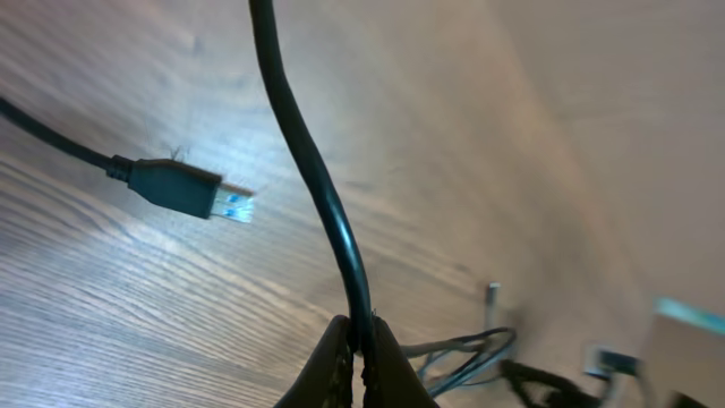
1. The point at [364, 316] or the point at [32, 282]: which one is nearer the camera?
the point at [364, 316]
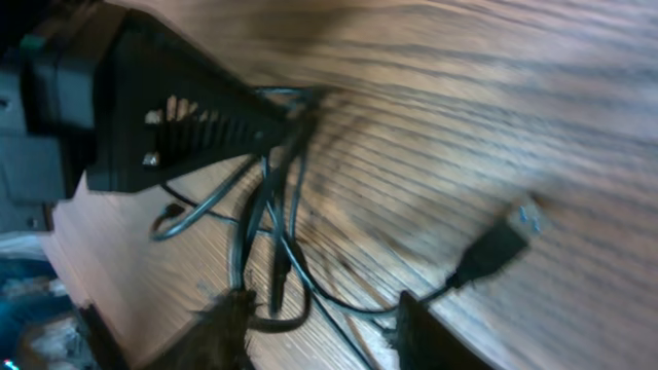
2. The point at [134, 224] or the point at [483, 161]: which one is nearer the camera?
the point at [483, 161]
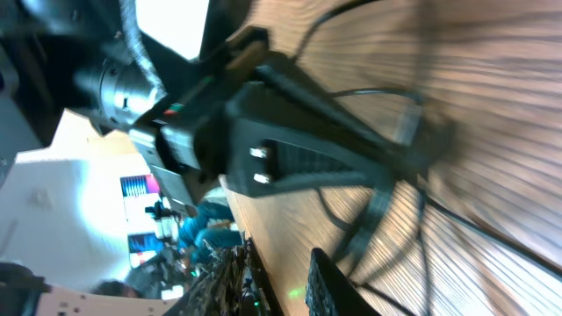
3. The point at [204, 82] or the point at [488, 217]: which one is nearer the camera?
the point at [204, 82]
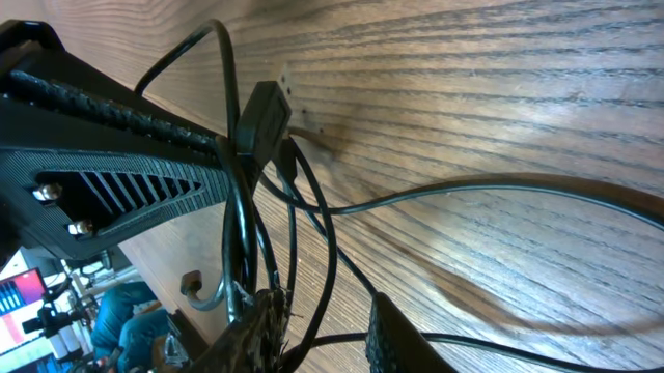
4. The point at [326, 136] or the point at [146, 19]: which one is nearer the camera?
the point at [326, 136]
